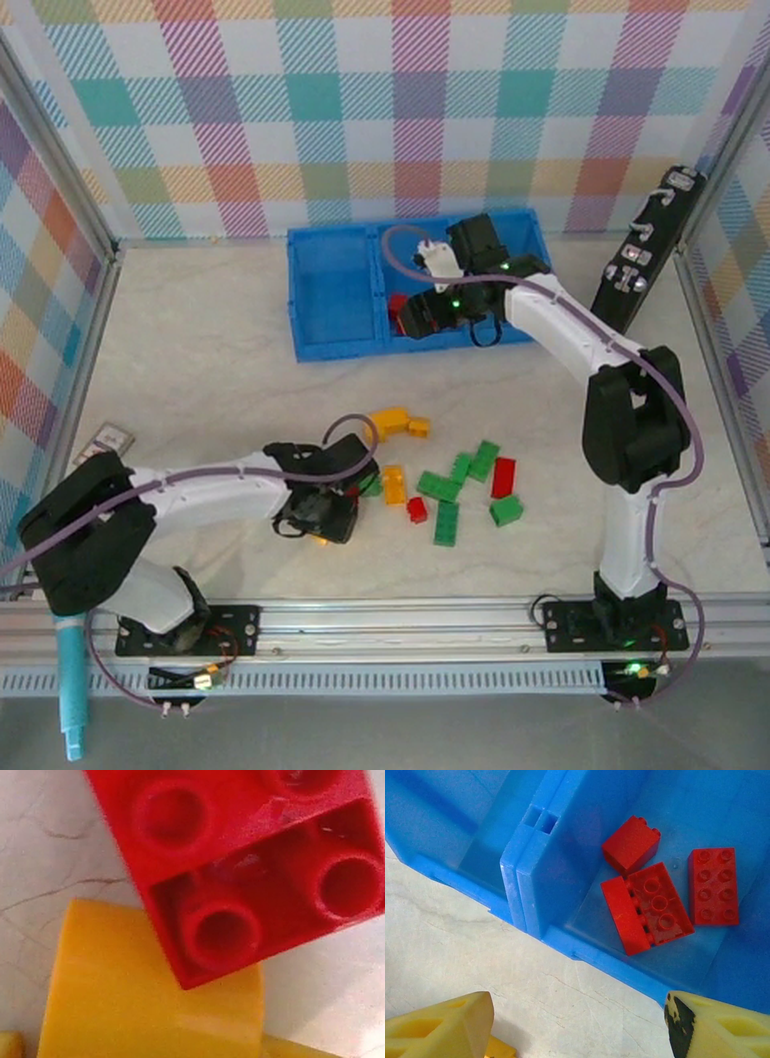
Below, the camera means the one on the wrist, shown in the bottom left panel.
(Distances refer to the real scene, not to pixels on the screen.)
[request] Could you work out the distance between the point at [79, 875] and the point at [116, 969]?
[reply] 0.017m
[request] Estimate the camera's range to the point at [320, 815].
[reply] 0.066m
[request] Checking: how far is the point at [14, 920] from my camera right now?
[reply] 0.080m
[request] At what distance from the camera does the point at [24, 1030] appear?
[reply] 0.088m
